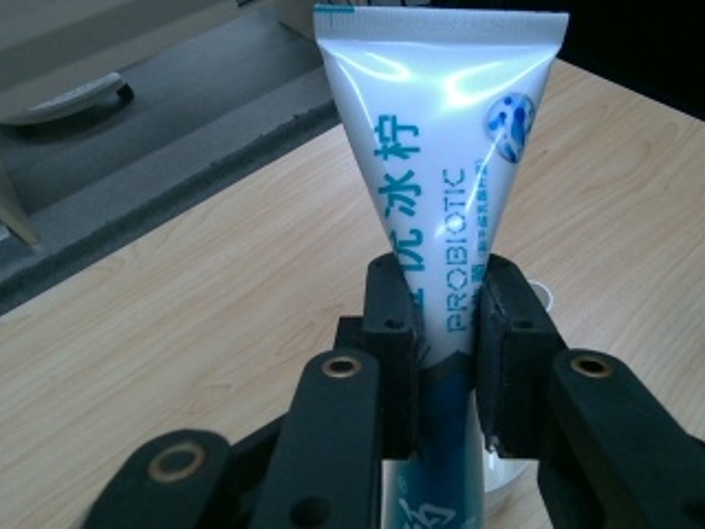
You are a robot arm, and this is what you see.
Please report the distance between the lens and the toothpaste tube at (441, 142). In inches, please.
3
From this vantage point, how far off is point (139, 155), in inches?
61
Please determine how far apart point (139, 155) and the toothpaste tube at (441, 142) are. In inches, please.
65
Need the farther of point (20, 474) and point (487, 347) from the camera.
point (20, 474)
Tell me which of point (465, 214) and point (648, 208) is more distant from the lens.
point (648, 208)
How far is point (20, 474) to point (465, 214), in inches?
15
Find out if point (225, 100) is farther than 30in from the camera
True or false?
true
